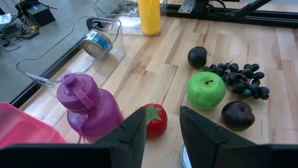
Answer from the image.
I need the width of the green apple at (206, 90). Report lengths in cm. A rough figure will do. 8 centimeters
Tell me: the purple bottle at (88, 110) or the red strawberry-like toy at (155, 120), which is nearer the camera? the purple bottle
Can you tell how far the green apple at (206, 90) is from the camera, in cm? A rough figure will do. 29 centimeters
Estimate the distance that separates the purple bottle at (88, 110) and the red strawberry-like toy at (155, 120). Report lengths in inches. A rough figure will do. 5 inches
